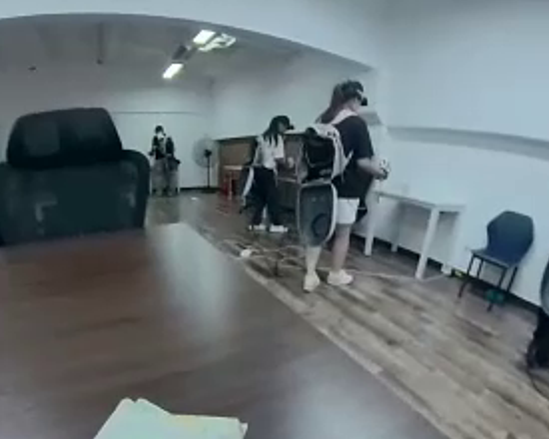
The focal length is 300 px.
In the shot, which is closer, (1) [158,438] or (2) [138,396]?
(1) [158,438]

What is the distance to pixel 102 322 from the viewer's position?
39.5 cm

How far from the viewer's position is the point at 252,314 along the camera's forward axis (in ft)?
1.47

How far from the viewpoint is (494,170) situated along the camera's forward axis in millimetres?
2591

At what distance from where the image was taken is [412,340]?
175.8 cm

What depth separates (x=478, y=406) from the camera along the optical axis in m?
1.16

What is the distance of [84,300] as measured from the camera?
1.498ft

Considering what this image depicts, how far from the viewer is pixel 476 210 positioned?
2.75m

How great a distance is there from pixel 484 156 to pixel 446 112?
59.7 centimetres

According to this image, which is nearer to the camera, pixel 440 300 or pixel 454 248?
pixel 440 300

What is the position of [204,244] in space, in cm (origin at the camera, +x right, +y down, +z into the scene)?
(-18.9, 6.4, 80.6)

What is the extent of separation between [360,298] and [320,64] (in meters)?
3.49

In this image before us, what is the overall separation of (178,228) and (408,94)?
3.30 m

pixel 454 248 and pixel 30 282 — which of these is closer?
pixel 30 282

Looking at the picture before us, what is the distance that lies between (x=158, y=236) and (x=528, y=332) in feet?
8.82

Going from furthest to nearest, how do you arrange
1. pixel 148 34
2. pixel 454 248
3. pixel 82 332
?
1. pixel 148 34
2. pixel 454 248
3. pixel 82 332

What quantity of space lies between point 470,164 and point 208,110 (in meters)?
5.11

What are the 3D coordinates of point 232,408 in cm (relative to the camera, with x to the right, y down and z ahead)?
(-4.1, 18.6, 25.7)

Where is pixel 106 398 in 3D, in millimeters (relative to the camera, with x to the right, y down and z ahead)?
(-177, 178, 248)

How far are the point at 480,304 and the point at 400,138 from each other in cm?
204.9

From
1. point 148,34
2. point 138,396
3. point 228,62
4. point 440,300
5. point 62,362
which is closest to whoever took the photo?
point 138,396

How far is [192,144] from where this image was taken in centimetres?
634.8

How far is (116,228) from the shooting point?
3.083 feet
